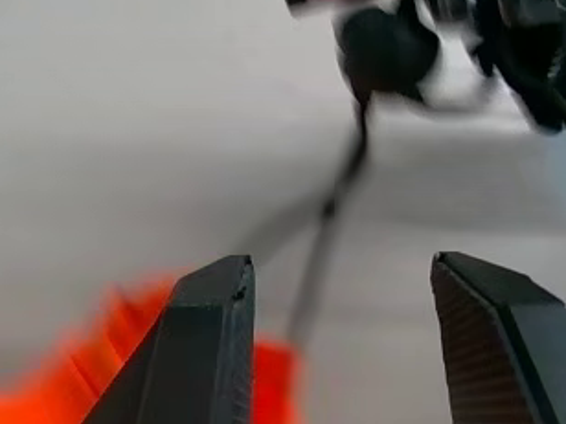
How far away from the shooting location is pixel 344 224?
32.7cm

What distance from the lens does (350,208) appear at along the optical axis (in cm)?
33.4

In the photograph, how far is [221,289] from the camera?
0.085 metres

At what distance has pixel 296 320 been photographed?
284 mm

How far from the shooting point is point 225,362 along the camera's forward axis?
7.1 centimetres

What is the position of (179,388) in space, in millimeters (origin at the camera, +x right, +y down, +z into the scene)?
(-10, 17, 68)

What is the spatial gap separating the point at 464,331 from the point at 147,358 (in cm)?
3.8

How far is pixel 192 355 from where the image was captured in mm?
71

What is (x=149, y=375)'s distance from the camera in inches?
2.75

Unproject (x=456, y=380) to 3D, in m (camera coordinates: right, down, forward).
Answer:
(0.022, 0.021, 0.090)

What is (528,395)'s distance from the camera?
66mm

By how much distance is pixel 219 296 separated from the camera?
8.2cm

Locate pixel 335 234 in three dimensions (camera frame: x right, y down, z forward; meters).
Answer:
(0.023, 0.010, 0.321)
